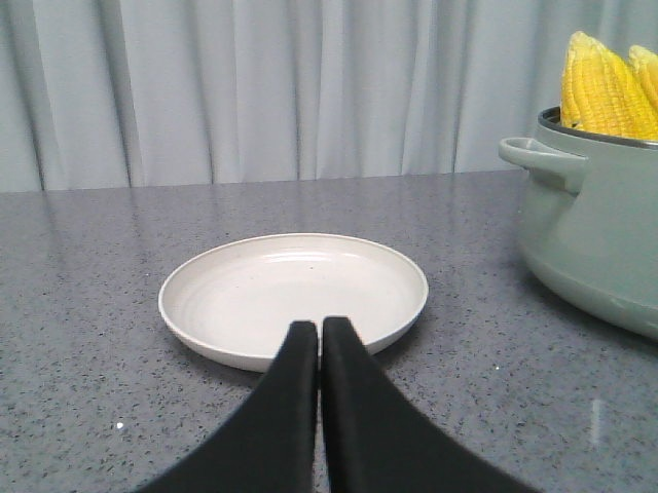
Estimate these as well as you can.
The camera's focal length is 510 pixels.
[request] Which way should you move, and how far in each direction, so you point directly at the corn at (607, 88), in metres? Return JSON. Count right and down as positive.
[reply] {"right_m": 0.225, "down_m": -0.025}
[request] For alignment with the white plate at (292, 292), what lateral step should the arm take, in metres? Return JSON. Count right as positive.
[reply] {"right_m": -0.016}
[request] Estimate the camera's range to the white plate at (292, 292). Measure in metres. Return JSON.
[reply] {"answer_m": 0.418}
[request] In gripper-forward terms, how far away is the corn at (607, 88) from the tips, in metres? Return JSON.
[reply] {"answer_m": 0.297}
